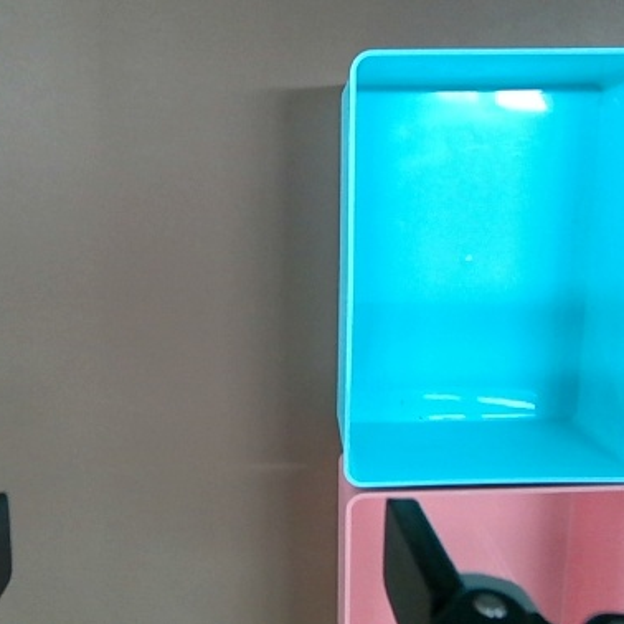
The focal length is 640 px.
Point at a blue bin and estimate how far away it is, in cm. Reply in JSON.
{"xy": [514, 177], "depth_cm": 54.8}
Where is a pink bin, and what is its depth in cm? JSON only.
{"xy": [573, 545], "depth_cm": 59.4}
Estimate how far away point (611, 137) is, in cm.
52.9
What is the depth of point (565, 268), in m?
0.561
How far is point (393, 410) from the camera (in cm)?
58.2
